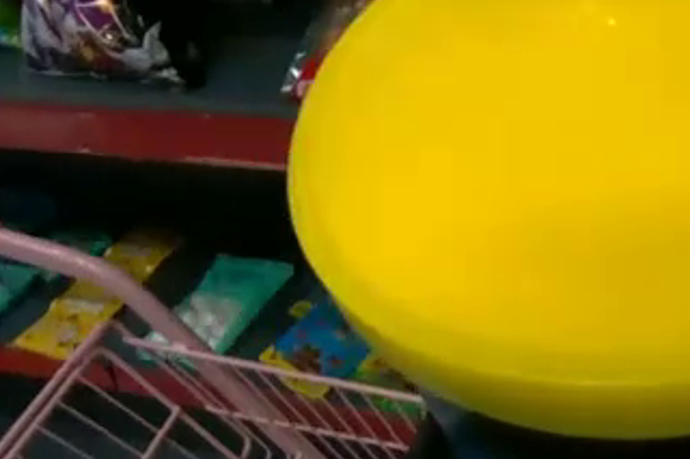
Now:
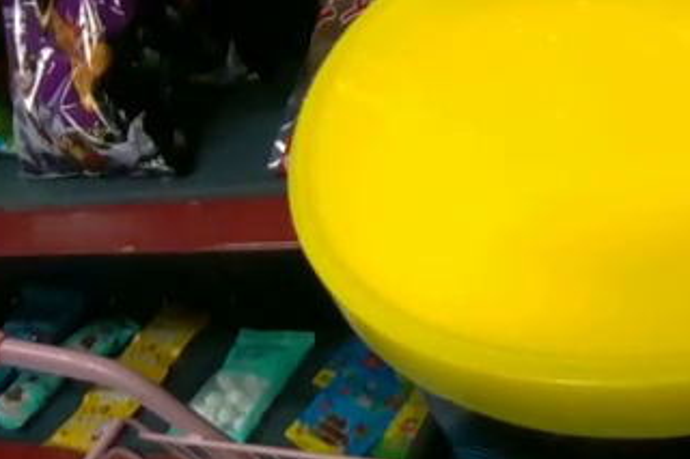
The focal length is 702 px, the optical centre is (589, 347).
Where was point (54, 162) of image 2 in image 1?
[61, 60]
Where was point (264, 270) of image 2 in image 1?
[255, 197]
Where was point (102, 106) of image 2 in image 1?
[119, 10]
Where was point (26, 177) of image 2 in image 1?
[28, 71]
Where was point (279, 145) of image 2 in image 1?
[293, 71]
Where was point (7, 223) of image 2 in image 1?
[5, 114]
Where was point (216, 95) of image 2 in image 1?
[228, 15]
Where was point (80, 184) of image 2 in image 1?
[86, 84]
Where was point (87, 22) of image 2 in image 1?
out of view
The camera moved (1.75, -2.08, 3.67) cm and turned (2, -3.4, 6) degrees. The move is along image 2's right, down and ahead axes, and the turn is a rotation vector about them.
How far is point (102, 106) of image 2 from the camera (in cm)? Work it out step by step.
Same point in image 1: (119, 10)
Lens distortion: small
Corrected for the turn = (119, 10) rotated by (-2, 3.4, -6) degrees = (154, 97)
Disparity in x = 154 - 102 = 52 px
Pixels from centre = 154 - 589 = -435 px
Depth = (focal length · move right - pixels from centre · move ahead) / disparity = (702 · 1.75 - (-435) · 3.67) / 52 = (1228.5 - (-1596.45)) / 52 = 2824.95 / 52 = 54.3 cm
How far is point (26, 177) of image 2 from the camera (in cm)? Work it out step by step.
Same point in image 1: (28, 71)
Lens distortion: too large to triangulate
Depth ≈ 65.1 cm
